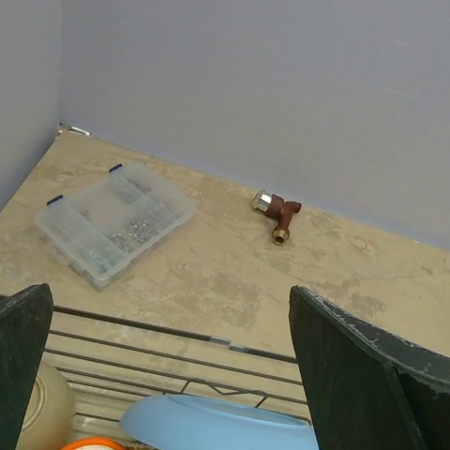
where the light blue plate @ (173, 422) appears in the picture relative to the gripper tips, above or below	below
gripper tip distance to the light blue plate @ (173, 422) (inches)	7.2
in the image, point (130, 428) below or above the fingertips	below
